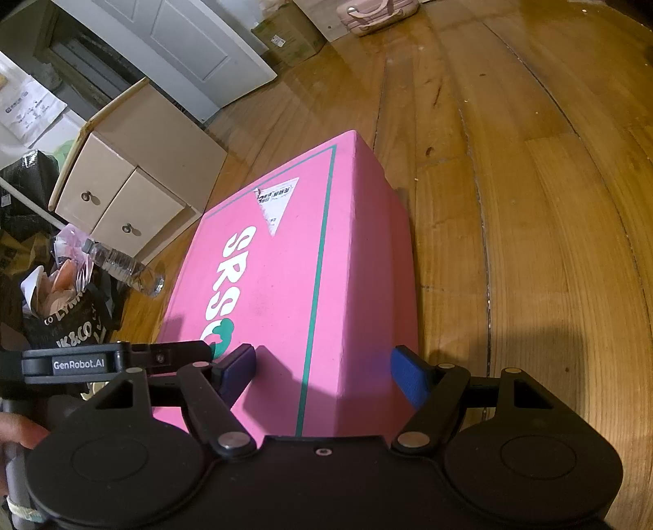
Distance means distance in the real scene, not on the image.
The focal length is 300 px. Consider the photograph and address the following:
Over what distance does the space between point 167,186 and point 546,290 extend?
707 mm

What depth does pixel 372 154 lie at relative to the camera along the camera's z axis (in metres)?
0.219

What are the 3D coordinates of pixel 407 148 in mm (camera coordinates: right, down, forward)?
(107, -174, 351)

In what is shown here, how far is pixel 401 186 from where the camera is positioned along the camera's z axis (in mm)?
323

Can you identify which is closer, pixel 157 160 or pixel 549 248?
pixel 549 248

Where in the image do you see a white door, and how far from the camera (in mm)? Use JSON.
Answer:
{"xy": [183, 49], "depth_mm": 1084}

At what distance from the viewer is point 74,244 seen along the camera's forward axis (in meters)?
0.691

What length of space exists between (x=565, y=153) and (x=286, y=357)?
12.23 inches

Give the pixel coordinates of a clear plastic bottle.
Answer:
(122, 265)

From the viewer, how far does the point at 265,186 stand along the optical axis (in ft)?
0.782

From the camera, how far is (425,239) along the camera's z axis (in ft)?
0.883

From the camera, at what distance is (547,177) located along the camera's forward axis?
21.3cm

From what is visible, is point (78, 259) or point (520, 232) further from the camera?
point (78, 259)

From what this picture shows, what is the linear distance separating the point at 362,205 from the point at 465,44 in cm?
55.4

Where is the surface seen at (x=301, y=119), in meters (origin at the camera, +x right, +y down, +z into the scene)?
(-0.049, -0.379, 0.624)

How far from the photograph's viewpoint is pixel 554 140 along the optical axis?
0.221m

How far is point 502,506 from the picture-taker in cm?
3.4

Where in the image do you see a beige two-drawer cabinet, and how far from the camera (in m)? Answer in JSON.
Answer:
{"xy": [122, 203], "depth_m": 0.603}

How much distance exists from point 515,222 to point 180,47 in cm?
169.8

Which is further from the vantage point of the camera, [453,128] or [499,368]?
[453,128]
